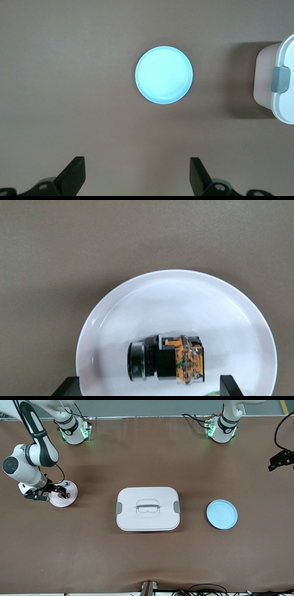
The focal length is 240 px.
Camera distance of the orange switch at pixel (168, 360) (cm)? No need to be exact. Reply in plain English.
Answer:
It's about 21 cm away.
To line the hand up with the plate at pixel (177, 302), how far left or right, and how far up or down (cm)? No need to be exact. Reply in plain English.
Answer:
2 cm to the right and 4 cm up.
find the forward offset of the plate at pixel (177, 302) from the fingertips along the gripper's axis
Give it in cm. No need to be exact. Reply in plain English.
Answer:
6 cm.
